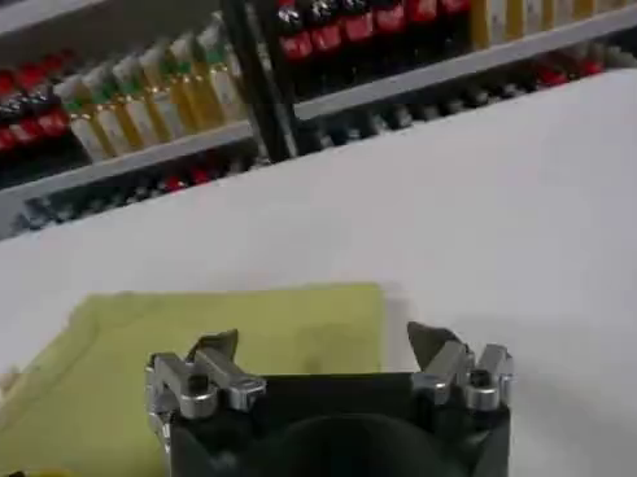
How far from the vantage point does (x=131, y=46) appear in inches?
47.99

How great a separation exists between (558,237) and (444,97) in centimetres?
99.3

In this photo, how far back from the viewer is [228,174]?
1184mm

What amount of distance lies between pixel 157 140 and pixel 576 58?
1.080 m

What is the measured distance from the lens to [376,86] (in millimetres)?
994

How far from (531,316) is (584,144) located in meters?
0.237

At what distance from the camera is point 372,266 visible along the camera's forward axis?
1.092 feet

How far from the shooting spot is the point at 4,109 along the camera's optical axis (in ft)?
3.322

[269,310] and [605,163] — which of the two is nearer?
[269,310]

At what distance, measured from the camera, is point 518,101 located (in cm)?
52.7

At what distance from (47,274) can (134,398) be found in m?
0.270

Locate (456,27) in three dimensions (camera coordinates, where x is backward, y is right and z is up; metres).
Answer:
(-0.969, 0.308, 0.472)

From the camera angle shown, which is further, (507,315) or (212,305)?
(212,305)

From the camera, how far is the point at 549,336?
238 mm

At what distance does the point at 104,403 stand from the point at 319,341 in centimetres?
14.9

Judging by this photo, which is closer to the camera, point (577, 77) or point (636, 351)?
point (636, 351)

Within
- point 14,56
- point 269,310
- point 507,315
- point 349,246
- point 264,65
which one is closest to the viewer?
point 507,315

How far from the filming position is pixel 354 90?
39.28 inches

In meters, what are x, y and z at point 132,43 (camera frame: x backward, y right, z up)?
(-1.216, -0.526, 0.553)

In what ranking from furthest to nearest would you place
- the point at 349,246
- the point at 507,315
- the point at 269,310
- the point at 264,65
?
the point at 264,65 → the point at 349,246 → the point at 269,310 → the point at 507,315

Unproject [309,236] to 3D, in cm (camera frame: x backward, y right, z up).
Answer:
(-39.2, -0.8, 0.2)

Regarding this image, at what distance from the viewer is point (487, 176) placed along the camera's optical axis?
0.400 metres

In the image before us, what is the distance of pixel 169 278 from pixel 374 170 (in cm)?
24.0
